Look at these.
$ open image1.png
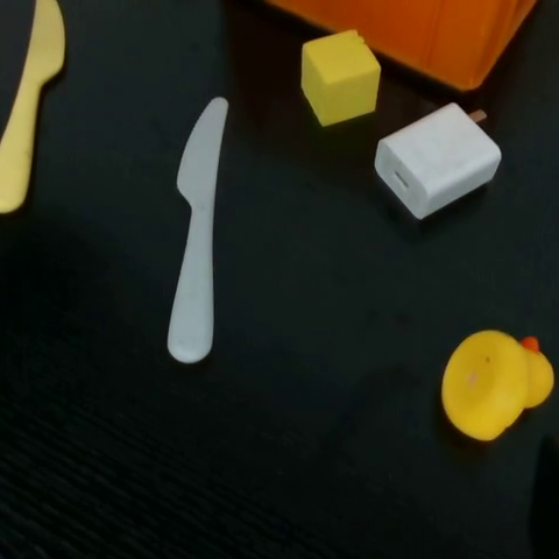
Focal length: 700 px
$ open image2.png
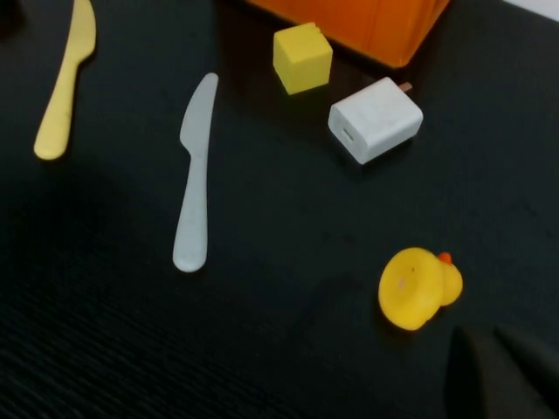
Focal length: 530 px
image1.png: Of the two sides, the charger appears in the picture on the right.
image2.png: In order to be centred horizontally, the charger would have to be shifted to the left.
